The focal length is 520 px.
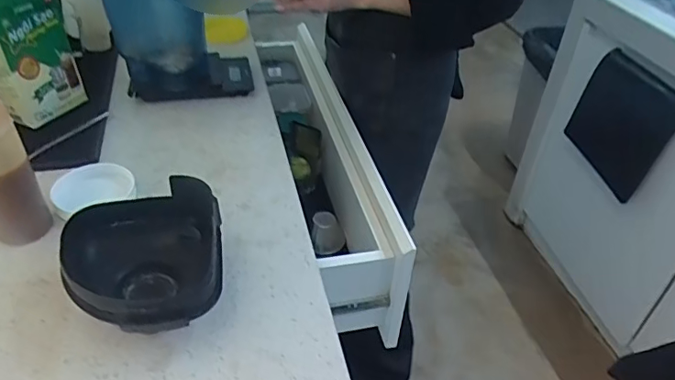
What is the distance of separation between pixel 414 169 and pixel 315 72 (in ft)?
0.89

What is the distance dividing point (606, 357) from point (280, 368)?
1.18 meters

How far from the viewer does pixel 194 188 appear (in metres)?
0.51

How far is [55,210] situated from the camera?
58.5 cm

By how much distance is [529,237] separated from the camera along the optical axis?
1.61 meters

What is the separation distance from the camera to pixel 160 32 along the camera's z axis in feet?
2.31

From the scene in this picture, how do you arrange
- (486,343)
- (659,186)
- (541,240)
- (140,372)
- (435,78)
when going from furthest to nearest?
(541,240) > (486,343) > (659,186) > (435,78) > (140,372)

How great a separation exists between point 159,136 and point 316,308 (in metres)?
0.36

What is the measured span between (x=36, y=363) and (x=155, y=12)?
44.4 centimetres

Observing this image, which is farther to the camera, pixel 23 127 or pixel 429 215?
pixel 429 215

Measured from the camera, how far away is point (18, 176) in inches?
20.83

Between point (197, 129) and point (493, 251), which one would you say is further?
point (493, 251)

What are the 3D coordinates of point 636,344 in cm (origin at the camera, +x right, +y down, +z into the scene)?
(70.3, 36.3, 122.0)

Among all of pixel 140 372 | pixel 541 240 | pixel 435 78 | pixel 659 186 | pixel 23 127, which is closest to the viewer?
pixel 140 372

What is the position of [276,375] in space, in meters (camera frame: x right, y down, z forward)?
(-0.054, 0.164, 0.459)

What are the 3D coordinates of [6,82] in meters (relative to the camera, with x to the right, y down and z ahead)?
(-0.419, -0.137, 0.659)

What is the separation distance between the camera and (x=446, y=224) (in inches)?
63.58

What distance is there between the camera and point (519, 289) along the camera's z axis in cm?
149.0

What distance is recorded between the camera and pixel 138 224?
535 millimetres

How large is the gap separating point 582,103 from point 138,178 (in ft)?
3.52

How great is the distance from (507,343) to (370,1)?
1.02 metres

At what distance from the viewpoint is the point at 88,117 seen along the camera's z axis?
0.73 meters

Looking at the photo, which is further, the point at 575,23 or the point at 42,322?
the point at 575,23
